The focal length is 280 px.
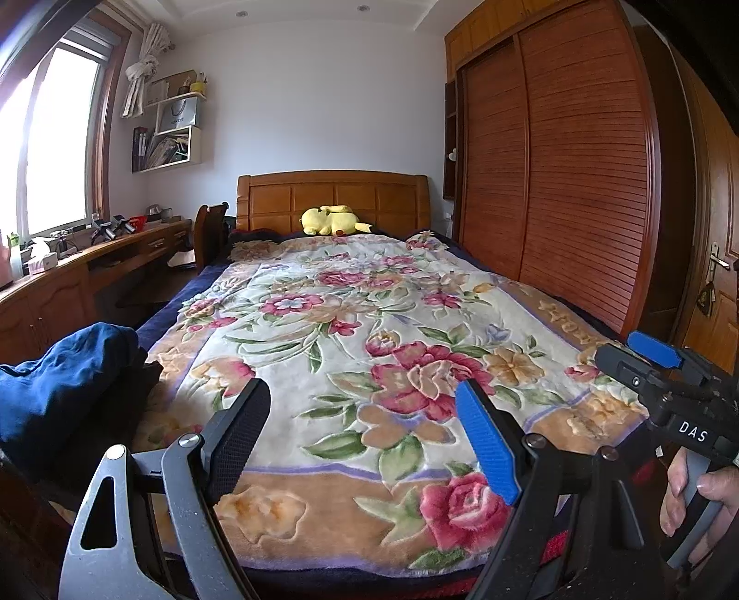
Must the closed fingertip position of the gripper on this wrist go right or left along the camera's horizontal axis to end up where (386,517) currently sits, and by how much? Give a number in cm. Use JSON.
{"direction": "right", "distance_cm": 2.8}

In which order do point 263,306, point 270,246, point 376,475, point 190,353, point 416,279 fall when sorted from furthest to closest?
point 270,246
point 416,279
point 263,306
point 190,353
point 376,475

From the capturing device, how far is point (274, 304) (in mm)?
876

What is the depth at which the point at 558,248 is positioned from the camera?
0.90 m

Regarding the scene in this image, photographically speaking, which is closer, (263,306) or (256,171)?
(263,306)

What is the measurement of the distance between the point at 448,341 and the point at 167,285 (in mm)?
1324

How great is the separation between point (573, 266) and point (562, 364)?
0.50 meters

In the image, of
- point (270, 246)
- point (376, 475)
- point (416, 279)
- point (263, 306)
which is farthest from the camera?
point (270, 246)

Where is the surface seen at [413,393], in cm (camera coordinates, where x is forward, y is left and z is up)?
(50.5, -9.5, -15.4)

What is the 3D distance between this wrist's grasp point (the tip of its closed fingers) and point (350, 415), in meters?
0.34

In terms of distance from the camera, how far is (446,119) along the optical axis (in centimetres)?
175.7

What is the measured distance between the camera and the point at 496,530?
22.3 cm

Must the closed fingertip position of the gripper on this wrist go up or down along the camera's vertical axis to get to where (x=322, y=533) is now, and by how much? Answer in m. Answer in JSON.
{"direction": "down", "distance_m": 0.205}

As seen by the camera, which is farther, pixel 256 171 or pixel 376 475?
pixel 256 171

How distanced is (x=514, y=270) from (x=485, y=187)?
0.53 metres

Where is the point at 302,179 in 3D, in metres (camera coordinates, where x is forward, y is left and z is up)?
(1.760, 0.402, 0.887)

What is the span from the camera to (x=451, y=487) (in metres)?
0.30

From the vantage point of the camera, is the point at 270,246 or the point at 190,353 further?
the point at 270,246

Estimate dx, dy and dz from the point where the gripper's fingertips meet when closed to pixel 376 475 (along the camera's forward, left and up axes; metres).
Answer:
(0.196, -0.019, -0.181)

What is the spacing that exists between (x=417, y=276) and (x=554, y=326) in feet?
1.97

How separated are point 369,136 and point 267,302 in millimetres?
1562

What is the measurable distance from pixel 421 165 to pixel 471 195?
0.57 m

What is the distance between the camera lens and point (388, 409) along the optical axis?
464 mm

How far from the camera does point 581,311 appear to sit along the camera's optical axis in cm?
74.2

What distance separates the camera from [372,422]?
1.415 ft

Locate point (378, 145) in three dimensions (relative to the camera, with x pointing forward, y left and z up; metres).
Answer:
(1.821, -0.116, 1.199)

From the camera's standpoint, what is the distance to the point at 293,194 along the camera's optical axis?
1774mm
